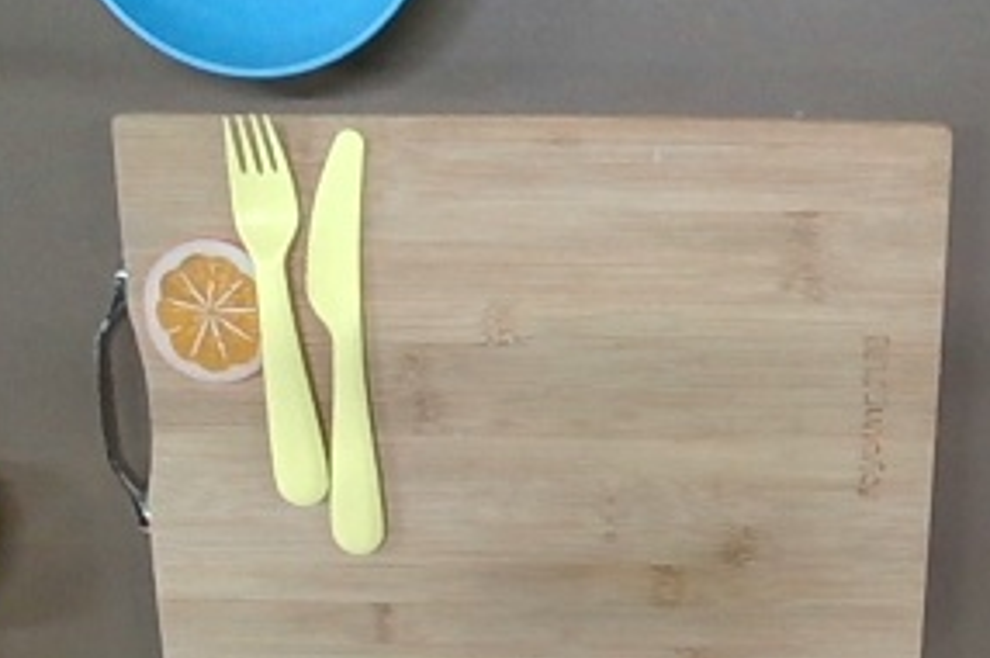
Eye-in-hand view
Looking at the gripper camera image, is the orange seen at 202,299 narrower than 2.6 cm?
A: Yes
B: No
B
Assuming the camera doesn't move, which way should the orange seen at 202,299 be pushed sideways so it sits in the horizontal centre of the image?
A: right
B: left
A
